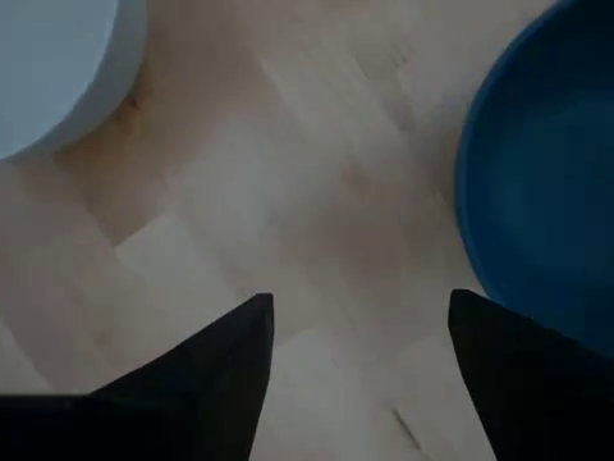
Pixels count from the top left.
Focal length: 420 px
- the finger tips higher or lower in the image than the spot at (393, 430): higher
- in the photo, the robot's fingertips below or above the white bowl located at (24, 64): below
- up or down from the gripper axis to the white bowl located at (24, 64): up
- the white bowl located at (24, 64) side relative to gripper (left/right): left
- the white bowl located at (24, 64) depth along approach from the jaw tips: 149 mm
